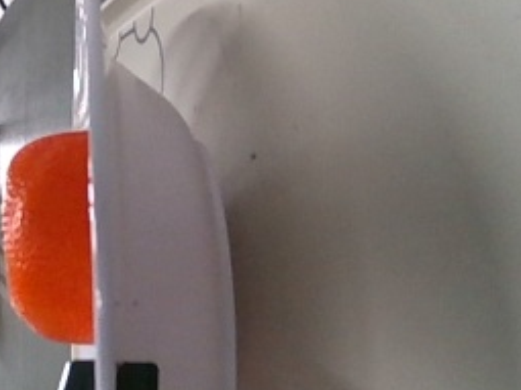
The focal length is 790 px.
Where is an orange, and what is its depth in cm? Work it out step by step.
Position in the image: (43, 217)
Opposite edges: (43, 136), (50, 338)
Apparent size = sqrt((50 - 43)^2 + (338 - 136)^2) = 202 px
Actual size: about 5.9 cm
Depth = focal length * actual size / apparent size = 790 * 5.9 / 202 = 23.1 cm
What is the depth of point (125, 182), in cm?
16.9
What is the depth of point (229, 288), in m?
0.17
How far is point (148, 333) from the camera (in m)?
0.16
